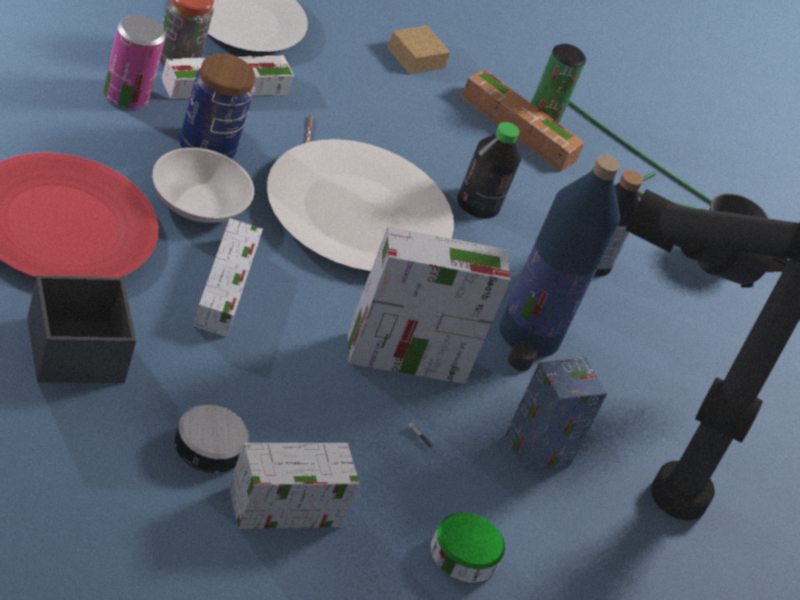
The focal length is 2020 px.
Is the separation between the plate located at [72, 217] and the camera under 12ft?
Yes
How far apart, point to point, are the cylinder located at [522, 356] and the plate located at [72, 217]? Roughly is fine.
2ft
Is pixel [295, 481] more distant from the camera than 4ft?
Yes
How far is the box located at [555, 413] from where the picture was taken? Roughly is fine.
8ft
